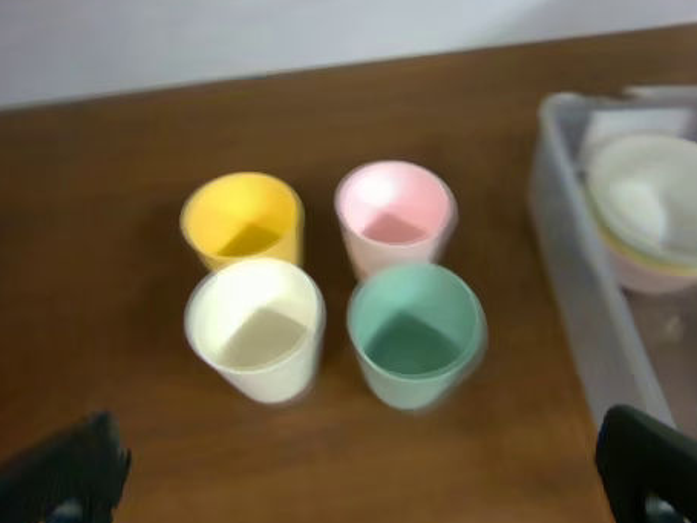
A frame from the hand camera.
Relative to the camera, point x=598, y=143 sits at a depth of 39.4 centimeters.
Point x=431, y=307 has a depth from the camera of 33.5 centimeters.
The vector from point x=305, y=118 to point x=63, y=89 has a length of 26.5 centimeters.
Along the camera's viewing axis, point x=642, y=476 is 8.0 centimeters out.
